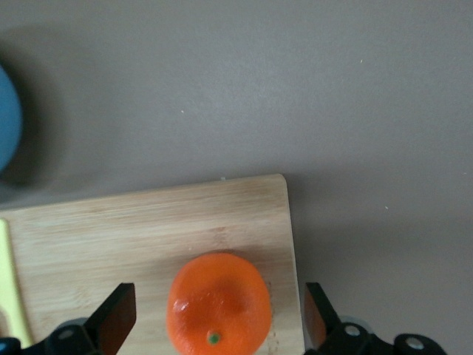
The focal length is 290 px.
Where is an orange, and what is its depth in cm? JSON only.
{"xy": [219, 306], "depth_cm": 18.1}
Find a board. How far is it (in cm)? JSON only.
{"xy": [77, 248], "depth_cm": 23.2}
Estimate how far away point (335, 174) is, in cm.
23.1
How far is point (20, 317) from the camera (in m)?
0.239
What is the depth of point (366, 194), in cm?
23.3
